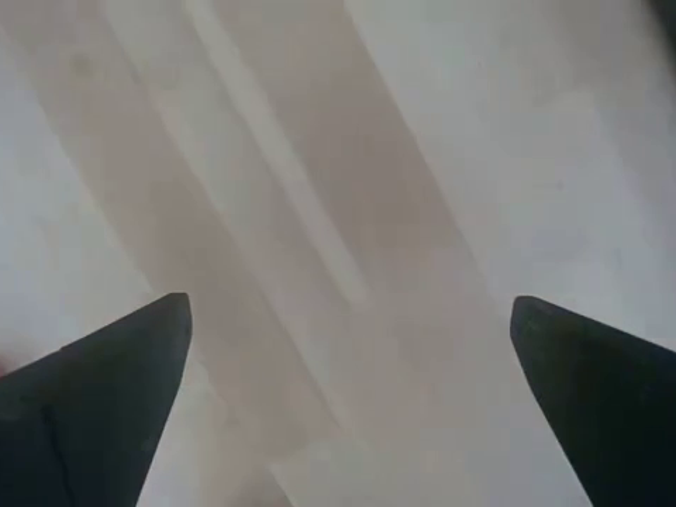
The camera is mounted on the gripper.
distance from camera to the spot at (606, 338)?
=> 0.087 meters.
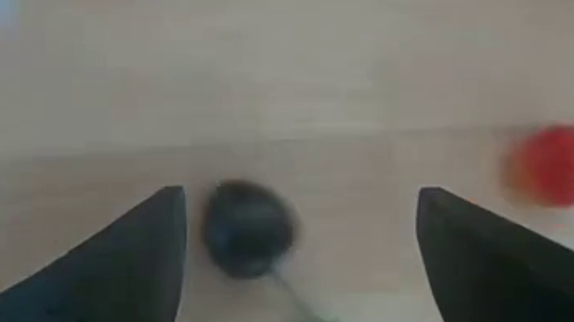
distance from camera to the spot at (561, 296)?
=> 0.069 meters.
